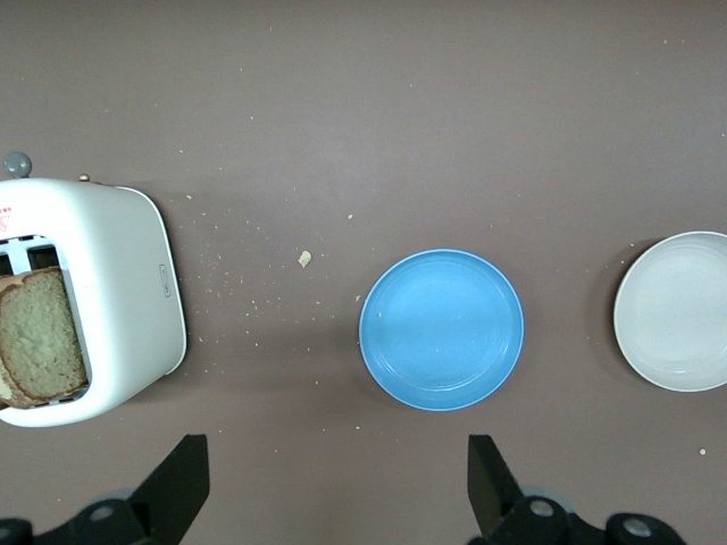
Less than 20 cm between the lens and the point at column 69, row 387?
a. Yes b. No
b
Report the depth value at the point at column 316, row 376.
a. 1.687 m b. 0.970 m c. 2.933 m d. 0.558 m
d
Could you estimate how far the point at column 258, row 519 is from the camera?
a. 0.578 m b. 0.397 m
a
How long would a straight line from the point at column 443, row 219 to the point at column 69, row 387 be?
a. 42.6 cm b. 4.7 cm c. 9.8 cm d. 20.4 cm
a
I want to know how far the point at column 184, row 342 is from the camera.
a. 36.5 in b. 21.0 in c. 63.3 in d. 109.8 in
b
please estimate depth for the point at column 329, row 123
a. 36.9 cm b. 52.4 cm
b
